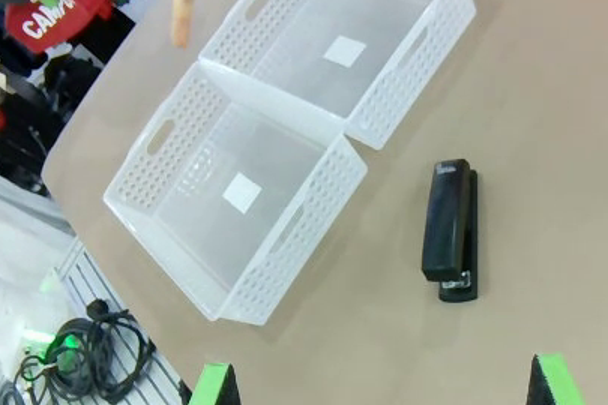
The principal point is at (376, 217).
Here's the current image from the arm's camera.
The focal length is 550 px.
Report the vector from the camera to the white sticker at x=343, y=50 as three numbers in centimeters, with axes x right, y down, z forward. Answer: -4.0, -20.0, 63.5
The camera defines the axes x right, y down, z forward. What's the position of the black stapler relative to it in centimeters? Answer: 5.7, 2.4, 41.2
